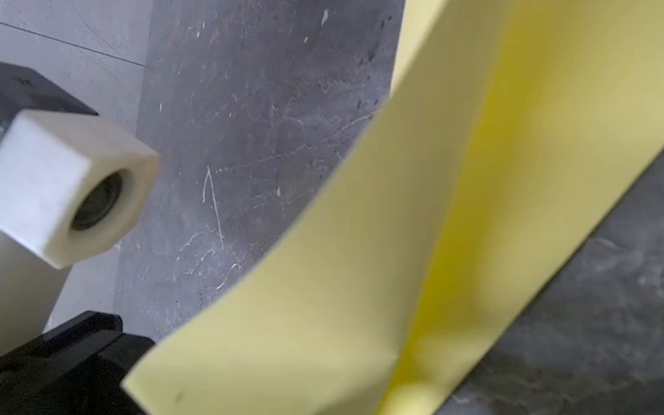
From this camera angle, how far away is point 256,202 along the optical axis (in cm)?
22.8

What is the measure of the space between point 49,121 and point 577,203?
119mm

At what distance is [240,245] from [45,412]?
124mm

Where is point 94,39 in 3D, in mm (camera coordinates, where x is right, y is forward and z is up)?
(-334, 619, 223)

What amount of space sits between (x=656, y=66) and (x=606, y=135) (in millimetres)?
14

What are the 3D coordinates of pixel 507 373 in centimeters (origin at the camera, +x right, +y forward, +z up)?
(4.2, 9.6, -3.7)

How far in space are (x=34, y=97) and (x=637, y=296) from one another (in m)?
0.138

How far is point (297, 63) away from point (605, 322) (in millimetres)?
168

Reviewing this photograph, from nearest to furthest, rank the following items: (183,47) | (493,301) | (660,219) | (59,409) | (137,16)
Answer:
(660,219), (493,301), (59,409), (183,47), (137,16)

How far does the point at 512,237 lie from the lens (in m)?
0.094

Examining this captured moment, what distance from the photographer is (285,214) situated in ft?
0.654

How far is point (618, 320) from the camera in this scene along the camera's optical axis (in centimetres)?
7.8

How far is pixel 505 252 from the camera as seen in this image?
9.5cm

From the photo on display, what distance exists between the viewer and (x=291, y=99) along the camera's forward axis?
20.5 centimetres

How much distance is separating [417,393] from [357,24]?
12.7 cm

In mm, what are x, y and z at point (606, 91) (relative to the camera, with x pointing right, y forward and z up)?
(55, 80, 22)

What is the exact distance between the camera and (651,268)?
0.074m

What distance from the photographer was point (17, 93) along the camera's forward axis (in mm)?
101

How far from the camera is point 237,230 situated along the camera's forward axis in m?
0.247

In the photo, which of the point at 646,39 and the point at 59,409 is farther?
the point at 59,409

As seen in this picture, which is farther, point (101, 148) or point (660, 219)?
point (101, 148)

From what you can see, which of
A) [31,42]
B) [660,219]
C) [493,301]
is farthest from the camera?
[31,42]
